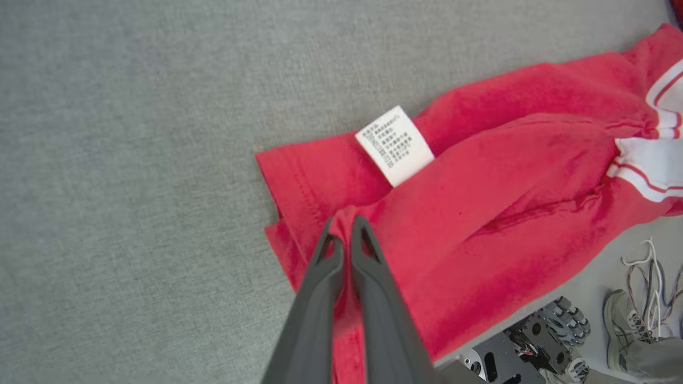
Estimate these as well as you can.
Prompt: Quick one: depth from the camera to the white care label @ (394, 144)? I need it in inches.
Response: 5.4 in.

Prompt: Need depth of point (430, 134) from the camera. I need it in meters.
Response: The depth is 0.150 m.

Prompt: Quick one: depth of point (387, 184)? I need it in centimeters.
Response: About 14.5 cm.

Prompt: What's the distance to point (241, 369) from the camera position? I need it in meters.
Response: I'd estimate 0.133 m.

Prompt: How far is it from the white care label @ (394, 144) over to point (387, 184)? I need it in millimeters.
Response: My estimate is 22 mm.

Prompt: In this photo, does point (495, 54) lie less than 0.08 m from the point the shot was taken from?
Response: nope

